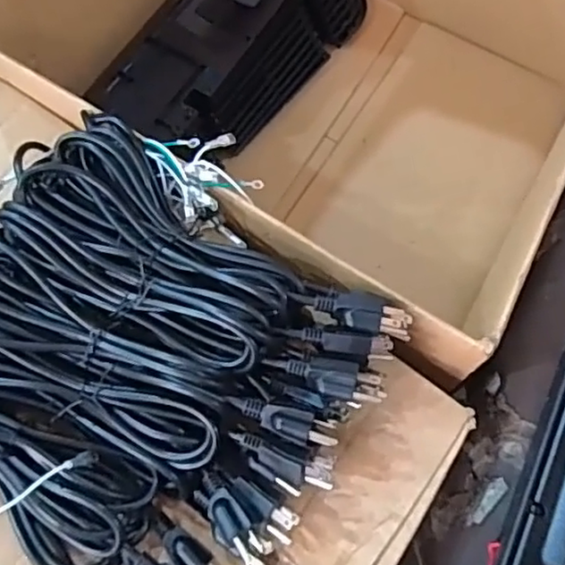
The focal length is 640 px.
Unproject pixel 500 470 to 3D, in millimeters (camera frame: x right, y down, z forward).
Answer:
(183, 156, 547)

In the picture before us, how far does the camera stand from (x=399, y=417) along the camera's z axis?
51.6cm

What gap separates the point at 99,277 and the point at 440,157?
539mm

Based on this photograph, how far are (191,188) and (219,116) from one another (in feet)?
0.93

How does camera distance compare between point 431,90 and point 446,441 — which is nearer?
point 446,441

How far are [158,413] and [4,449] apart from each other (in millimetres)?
109

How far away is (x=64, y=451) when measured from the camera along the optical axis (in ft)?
1.59

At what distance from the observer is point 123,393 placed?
48.8 cm

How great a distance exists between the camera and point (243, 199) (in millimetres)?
528

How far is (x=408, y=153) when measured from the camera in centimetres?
86.7

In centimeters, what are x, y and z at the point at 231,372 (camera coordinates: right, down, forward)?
(-3.8, 6.5, 48.7)

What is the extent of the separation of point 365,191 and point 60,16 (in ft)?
1.41

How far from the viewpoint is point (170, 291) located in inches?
18.93

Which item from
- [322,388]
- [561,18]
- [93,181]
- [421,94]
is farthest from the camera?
[421,94]

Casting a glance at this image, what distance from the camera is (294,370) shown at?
1.541 ft

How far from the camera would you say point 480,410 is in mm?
570

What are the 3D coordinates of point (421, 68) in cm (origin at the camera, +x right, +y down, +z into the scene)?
(20.6, -31.7, 90.8)

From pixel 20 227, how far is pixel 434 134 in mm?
586

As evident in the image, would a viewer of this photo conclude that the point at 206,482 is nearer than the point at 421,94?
Yes

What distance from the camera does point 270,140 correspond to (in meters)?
0.86

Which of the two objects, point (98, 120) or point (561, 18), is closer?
point (98, 120)

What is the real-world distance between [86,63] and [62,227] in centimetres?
34.7

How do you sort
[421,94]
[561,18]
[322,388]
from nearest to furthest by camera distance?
1. [322,388]
2. [561,18]
3. [421,94]
